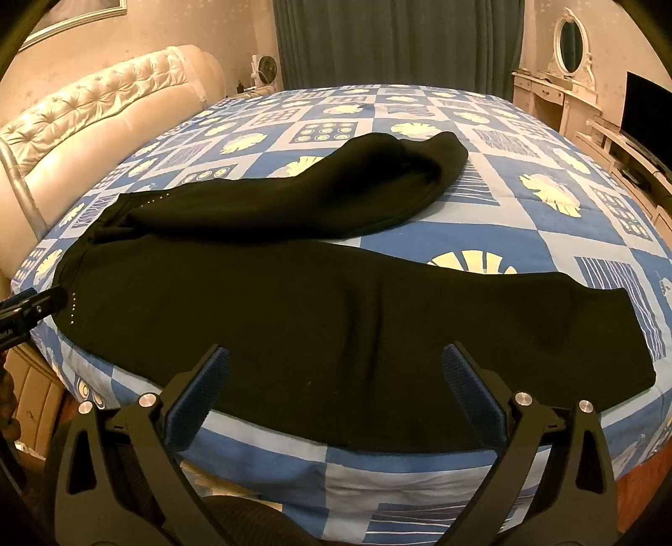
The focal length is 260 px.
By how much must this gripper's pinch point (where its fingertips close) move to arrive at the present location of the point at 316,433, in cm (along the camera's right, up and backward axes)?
(-1.4, -6.7, -1.2)

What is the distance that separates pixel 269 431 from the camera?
0.146 meters

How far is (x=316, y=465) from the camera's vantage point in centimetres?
13.0

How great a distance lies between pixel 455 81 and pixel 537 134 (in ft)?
7.465

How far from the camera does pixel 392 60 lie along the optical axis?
2.020 meters

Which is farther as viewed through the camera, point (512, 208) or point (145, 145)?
point (145, 145)

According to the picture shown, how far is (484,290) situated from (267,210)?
231 mm

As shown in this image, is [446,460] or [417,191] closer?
[446,460]

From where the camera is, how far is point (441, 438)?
0.128 metres

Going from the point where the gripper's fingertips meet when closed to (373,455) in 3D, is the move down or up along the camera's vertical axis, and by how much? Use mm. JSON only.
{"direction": "down", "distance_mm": 77}

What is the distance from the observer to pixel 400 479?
0.392 ft

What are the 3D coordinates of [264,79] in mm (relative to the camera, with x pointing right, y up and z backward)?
(-743, 1981, -2046)

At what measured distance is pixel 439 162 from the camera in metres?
0.314

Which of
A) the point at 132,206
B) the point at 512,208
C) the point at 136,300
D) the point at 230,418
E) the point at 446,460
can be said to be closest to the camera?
the point at 446,460

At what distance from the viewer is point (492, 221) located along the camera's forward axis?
273 millimetres

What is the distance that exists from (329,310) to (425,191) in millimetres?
207

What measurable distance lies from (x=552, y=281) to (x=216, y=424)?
1.055 ft

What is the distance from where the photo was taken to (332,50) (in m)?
2.029

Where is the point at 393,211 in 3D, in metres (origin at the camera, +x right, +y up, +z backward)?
(0.065, 0.069, -0.286)

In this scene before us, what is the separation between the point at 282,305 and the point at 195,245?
0.512 feet

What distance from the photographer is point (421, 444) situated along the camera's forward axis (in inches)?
5.05

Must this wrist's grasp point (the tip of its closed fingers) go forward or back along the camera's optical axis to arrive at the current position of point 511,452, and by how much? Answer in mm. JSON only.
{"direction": "back", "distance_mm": 87}

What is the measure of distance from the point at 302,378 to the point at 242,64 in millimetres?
2754

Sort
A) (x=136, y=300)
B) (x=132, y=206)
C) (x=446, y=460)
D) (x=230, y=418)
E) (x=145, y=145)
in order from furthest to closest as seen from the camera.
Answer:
(x=145, y=145) > (x=132, y=206) > (x=136, y=300) > (x=230, y=418) > (x=446, y=460)

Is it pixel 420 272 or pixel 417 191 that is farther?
pixel 417 191

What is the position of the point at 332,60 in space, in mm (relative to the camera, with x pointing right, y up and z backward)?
(-49, 2298, -2121)

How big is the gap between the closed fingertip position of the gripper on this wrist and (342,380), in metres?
0.051
